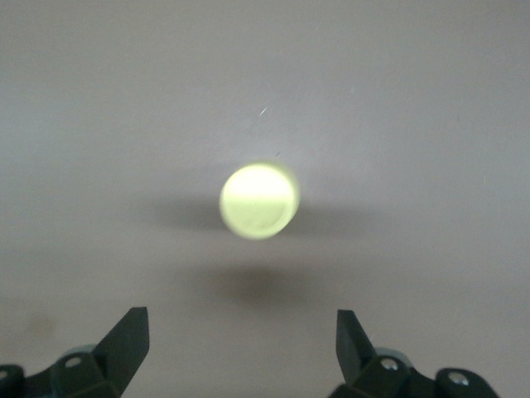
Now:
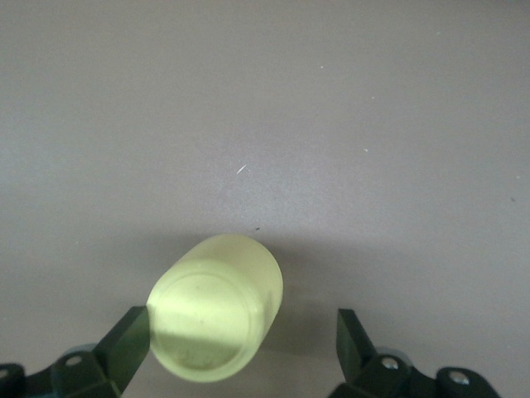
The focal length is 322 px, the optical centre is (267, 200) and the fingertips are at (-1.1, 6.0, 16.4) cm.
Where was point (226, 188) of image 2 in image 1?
[253, 127]
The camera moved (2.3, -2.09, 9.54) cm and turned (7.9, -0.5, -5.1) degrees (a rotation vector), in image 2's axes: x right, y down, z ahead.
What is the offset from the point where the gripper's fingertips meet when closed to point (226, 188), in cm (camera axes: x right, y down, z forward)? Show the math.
In image 1: (253, 127)
Lens distortion: small
With the camera's turn undone = (253, 127) rotated by (-7.9, 0.5, 5.1) degrees = (261, 172)
Parallax in x = 261 − 226 = 35 px
Pixels from centre = 261 − 267 = -6 px
Depth = (focal length × move right − pixels from centre × move ahead) ÷ parallax = (322 × 2.3 − (-6) × 9.54) ÷ 35 = (740.6 − (-57.24)) ÷ 35 = 797.84 ÷ 35 = 22.8 cm
Right of the camera = (x − centre x) × depth ÷ focal length = (226 − 267) × 22.8 ÷ 322 = -2.9 cm
Down from the camera = (y − centre y) × depth ÷ focal length = (188 − 200) × 22.8 ÷ 322 = -0.8 cm
From the fingertips = (right, down, depth) − fingertips = (-2.9, -0.8, 22.8) − (-1.1, 6.0, 16.4) = (-1.8, -6.8, 6.4) cm
Between the fingers? no
